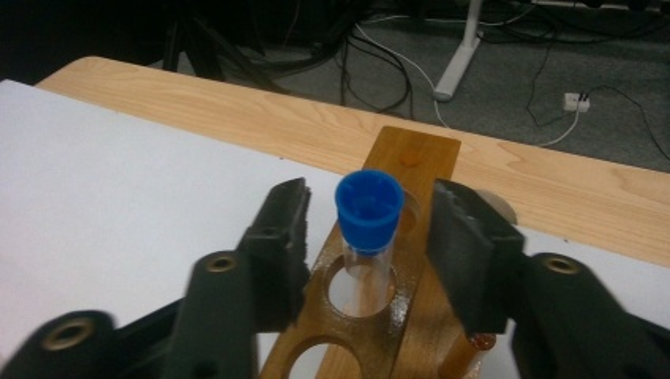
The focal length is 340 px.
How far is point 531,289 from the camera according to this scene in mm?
62

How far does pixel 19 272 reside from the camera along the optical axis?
23.3 cm

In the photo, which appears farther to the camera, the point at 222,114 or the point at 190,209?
the point at 222,114

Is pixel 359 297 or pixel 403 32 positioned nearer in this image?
pixel 359 297

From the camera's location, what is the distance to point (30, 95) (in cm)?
38.5

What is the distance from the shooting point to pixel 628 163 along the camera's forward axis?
3.368 feet

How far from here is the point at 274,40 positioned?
140.1cm

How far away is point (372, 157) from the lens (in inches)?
5.74

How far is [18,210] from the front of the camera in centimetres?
27.1

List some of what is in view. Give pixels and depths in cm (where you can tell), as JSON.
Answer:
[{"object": "blue-capped clear tube", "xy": [367, 229]}, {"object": "brown wooden rack", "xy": [410, 158], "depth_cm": 14.3}]

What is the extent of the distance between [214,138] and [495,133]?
1067mm

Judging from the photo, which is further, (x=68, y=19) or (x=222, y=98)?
(x=68, y=19)

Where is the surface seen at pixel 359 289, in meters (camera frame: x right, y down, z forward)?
(0.008, 0.031, 0.107)

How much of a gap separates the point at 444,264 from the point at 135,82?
450 mm

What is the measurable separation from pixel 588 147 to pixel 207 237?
4.058 ft

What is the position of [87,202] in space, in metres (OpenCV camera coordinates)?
(-0.194, 0.011, 0.268)

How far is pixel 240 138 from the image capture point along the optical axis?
0.328m

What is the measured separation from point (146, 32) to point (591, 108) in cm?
162.9
